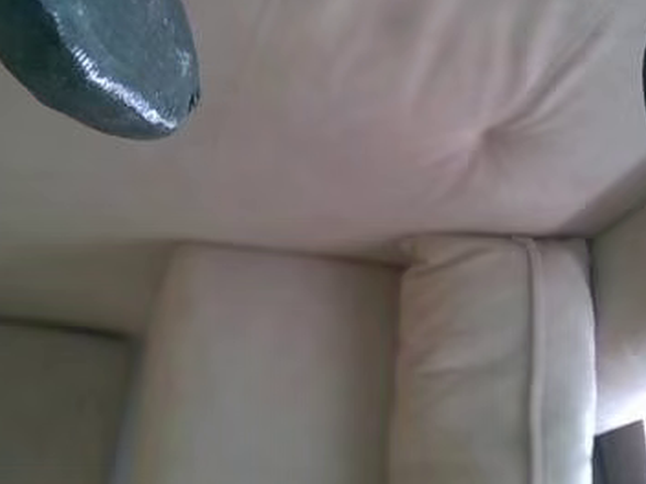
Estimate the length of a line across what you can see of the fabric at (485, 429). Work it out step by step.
Real size ~ 26.4 cm
Edge pixels: (391, 427), (591, 432)
Size in the image = sqrt((591 - 391)**2 + (432 - 427)**2) = 200 px
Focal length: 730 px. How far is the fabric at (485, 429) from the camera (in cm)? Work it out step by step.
Distance from the camera = focal length * real size / size in the image = 730 * 26.4 / 200 = 96.4 cm
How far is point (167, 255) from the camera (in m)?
1.010
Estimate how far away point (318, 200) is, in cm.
89.8
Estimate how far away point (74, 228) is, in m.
0.940
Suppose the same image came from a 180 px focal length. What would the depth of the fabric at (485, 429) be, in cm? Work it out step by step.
Distance from the camera = focal length * real size / size in the image = 180 * 26.4 / 200 = 23.8 cm
